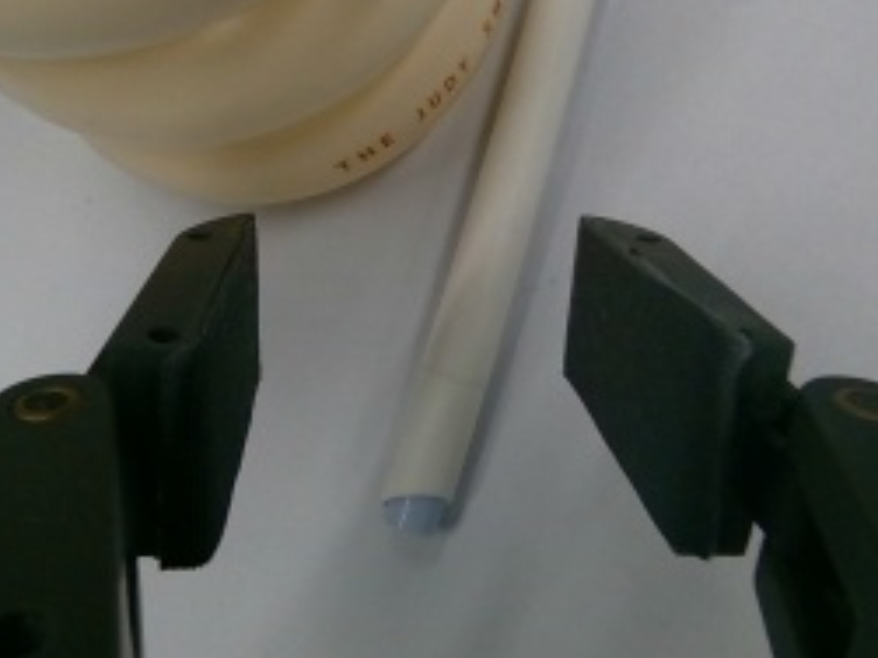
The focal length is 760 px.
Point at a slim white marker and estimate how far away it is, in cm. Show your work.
Location: (512, 194)
Edges: (478, 181), (538, 199)
Size in the image = √((538 − 478)² + (199 − 181)²) = 63 px
True size ≈ 1.2 cm
Depth = focal length × true size ÷ size in the image = 760 × 1.2 ÷ 63 = 14.5 cm
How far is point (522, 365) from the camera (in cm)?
14.7
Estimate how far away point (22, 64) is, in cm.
10.7
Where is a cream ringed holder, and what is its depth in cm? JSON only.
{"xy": [204, 8], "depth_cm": 8.7}
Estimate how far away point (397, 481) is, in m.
0.138
